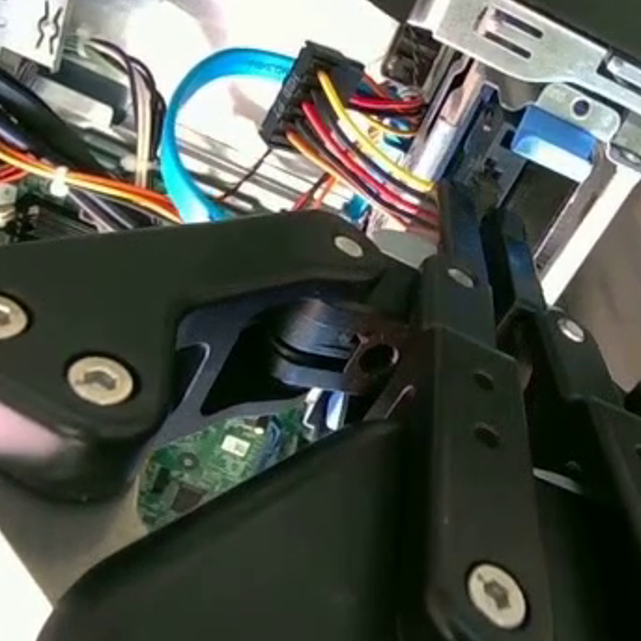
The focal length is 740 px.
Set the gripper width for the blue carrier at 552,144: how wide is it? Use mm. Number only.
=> 10
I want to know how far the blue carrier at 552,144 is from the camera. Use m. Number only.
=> 0.15
